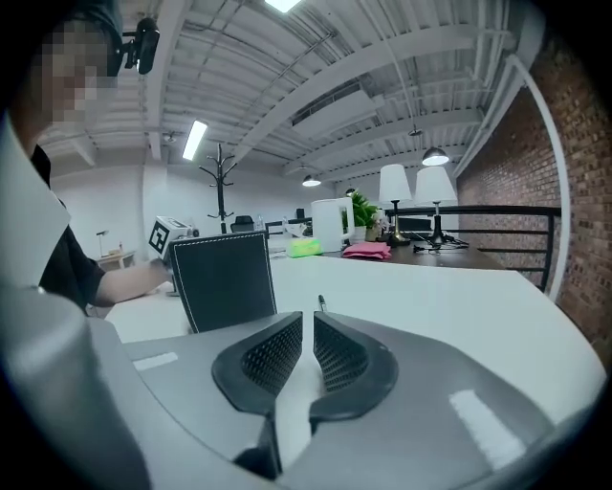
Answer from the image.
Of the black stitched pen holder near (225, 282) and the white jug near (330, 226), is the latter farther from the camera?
yes
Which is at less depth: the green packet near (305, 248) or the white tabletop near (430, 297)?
The white tabletop is nearer the lens.
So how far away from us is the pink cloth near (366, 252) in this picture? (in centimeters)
I'd say 47.1cm.
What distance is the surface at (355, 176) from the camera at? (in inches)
About 196.1in.
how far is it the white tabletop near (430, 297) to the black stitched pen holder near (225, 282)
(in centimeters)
Best guess: 29.5cm.
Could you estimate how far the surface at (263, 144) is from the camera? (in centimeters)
317.2cm, roughly.
